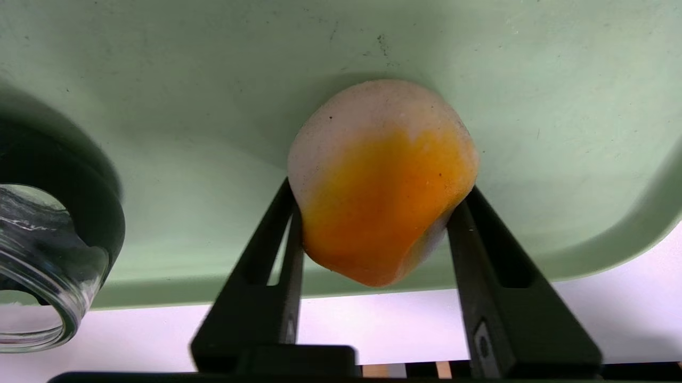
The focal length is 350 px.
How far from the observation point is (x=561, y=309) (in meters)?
0.075

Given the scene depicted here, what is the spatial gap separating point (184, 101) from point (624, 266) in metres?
0.214

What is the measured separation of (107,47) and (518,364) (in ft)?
0.426

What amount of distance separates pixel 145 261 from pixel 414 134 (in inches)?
5.95

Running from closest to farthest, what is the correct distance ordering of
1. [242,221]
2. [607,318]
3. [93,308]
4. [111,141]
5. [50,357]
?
1. [111,141]
2. [242,221]
3. [93,308]
4. [607,318]
5. [50,357]

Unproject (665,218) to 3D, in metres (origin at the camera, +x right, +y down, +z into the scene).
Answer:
(0.130, 0.010, 0.139)

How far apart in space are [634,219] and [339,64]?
0.470 ft

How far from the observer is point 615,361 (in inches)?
10.38

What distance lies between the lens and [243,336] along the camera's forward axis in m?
0.072

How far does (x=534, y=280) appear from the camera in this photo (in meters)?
0.082

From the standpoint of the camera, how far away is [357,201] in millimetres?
95

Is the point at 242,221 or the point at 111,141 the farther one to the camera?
the point at 242,221

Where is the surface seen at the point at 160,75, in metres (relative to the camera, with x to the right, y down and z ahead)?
(-0.055, -0.036, 0.104)

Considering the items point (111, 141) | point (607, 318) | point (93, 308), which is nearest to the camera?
point (111, 141)

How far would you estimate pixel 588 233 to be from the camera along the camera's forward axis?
15.5cm

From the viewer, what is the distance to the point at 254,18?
0.092m

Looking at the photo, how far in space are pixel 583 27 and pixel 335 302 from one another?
169mm

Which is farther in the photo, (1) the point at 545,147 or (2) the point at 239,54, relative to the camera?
(1) the point at 545,147

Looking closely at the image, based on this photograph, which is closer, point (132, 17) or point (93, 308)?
point (132, 17)

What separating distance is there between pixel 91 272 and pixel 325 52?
0.324ft

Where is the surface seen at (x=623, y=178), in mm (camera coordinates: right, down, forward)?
(107, -6, 132)

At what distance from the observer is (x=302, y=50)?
0.098 m

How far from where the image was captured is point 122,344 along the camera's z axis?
248mm
